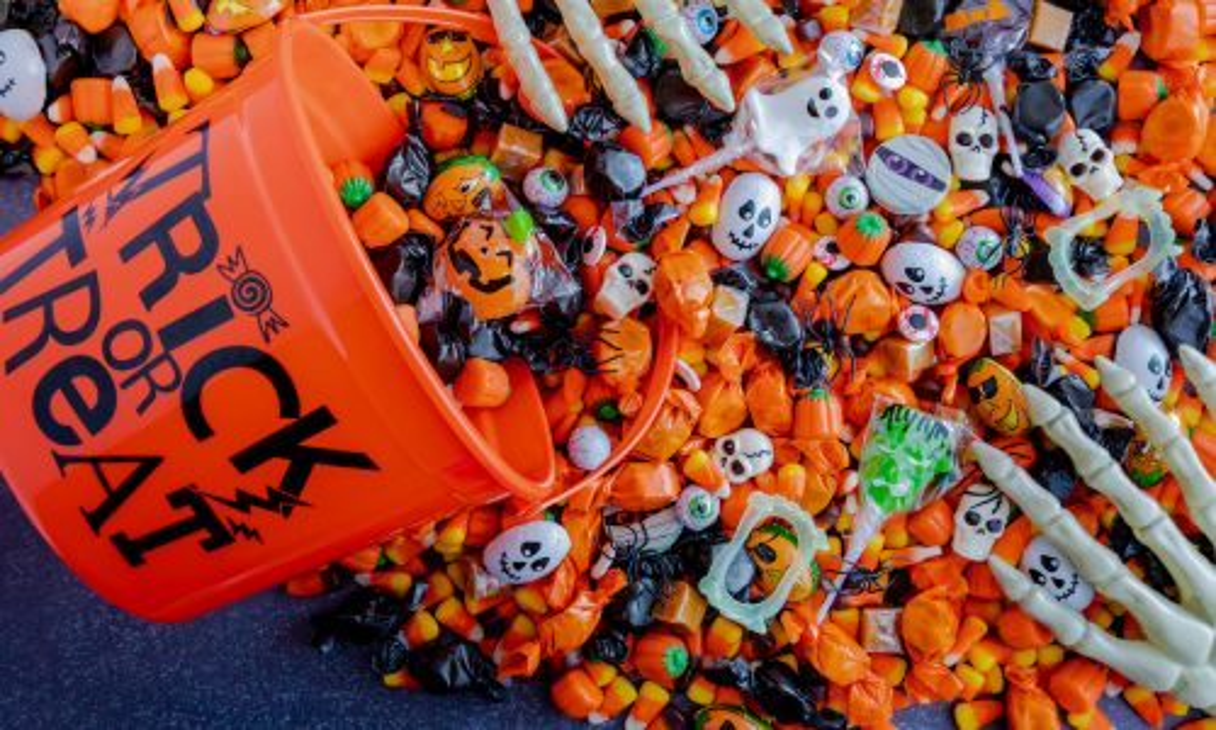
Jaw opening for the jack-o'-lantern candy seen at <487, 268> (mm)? around 39 millimetres
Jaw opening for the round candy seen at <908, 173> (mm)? around 35 millimetres
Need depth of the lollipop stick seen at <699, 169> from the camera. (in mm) around 782 millimetres
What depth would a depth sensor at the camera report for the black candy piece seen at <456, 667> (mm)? around 779 millimetres
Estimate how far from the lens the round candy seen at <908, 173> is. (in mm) around 792 millimetres
